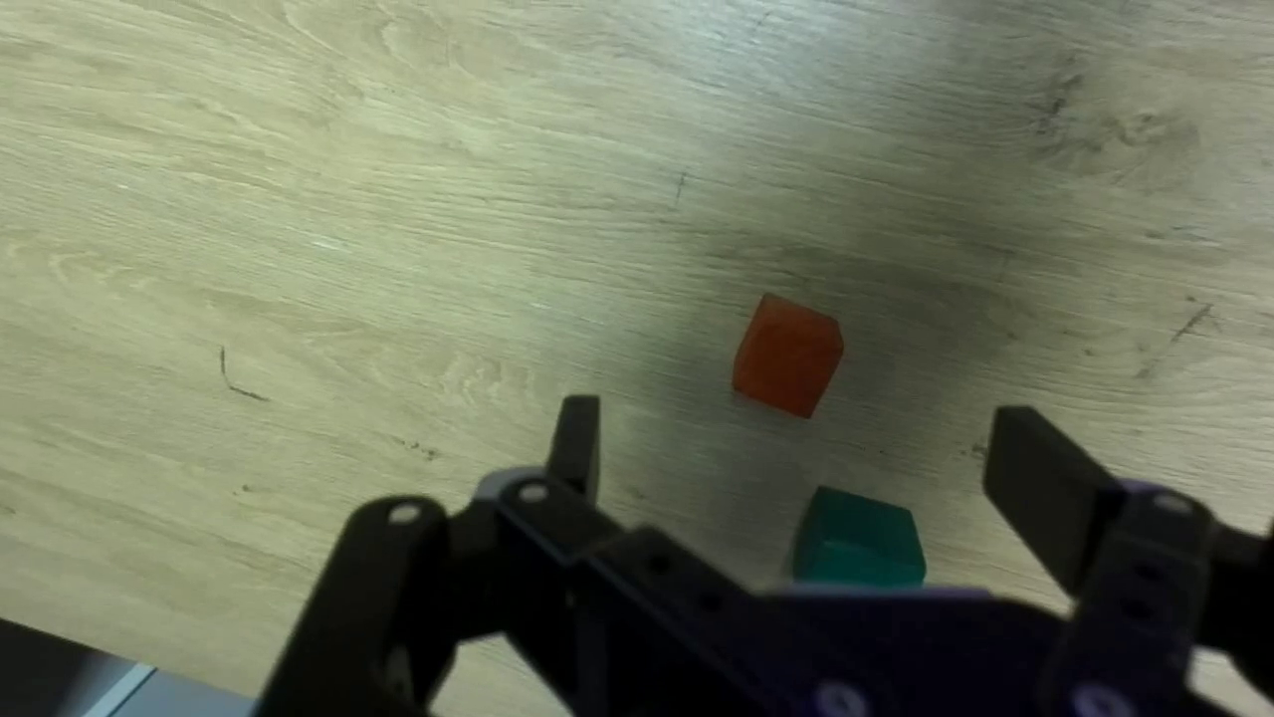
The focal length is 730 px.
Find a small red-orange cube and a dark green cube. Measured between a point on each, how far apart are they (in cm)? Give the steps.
Small red-orange cube: at (788, 357), depth: about 33.7 cm
Dark green cube: at (862, 541), depth: about 35.6 cm
Difference in the image plane: about 9.8 cm
Depth difference = 35.6 - 33.7 = 1.9 cm
Distance = sqrt(difference in the image plane^2 + depth difference^2) = sqrt(9.8^2 + 1.9^2) = 10.0 cm
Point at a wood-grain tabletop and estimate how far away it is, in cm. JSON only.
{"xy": [328, 228], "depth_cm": 38.4}
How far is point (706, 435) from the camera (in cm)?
39.3
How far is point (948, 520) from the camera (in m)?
0.389
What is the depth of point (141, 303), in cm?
42.2
